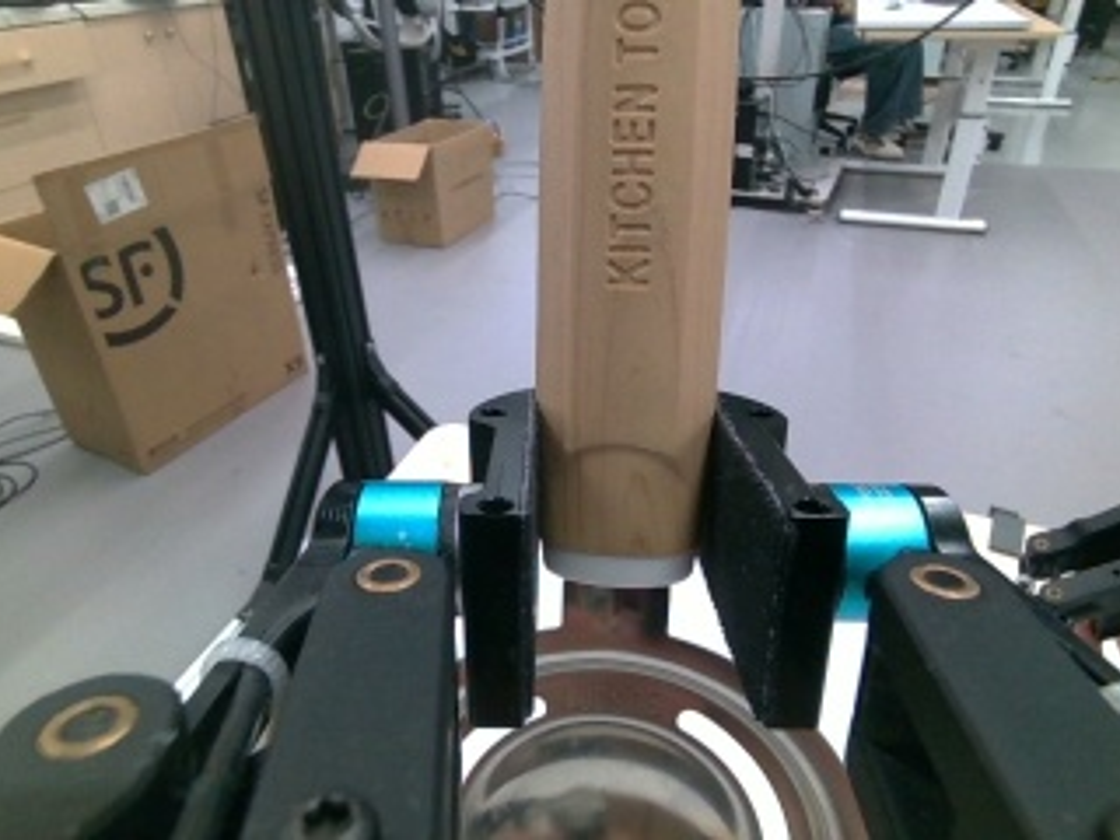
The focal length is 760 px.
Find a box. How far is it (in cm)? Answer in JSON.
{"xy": [134, 278], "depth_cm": 150.6}
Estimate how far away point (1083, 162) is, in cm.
364.1
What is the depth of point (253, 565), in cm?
140.8
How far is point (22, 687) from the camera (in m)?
1.183
